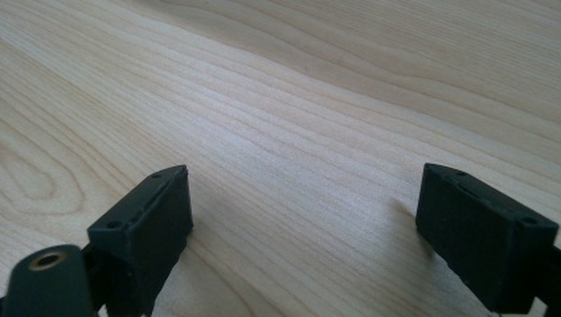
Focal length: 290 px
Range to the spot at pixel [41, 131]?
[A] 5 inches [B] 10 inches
A

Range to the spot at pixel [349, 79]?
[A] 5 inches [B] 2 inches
A

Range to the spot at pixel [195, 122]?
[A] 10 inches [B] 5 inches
B

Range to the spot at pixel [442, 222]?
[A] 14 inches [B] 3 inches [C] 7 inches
B

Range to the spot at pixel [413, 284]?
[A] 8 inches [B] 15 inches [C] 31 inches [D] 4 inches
D

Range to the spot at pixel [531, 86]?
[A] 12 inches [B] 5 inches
B

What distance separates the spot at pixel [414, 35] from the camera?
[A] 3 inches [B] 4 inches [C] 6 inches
C

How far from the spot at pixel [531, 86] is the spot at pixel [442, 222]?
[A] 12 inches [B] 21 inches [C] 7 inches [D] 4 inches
D

